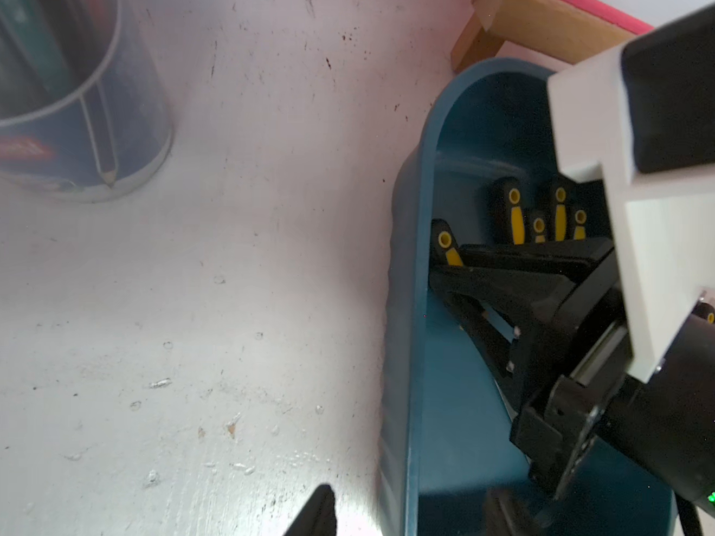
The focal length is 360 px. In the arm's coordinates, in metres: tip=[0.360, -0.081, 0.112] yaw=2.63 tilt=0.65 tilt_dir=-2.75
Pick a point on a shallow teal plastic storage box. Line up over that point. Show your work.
Shallow teal plastic storage box: pixel (449, 454)
Where the gripper would land: (327, 413)
Offset right in the picture ≈ 0.070 m
Offset up in the picture ≈ -0.029 m
Picture right, in the arm's axes = (cos(yaw), sin(yaw)) = (cos(2.63), sin(2.63)) = (-0.872, 0.490)
Picture up, in the arm's axes = (-sin(yaw), cos(yaw)) = (-0.490, -0.872)
Move = offset right × picture right + offset up × picture up = 0.070 × (-0.872, 0.490) + (-0.029) × (-0.490, -0.872) = (-0.047, 0.060) m
Goal = tip + move = (0.360, -0.081) + (-0.047, 0.060) = (0.313, -0.021) m
Distance to move = √((-0.047)² + 0.060²) = 0.076 m
Lined up before moving (within 0.02 m)? 0.076 ≥ 0.02, so no
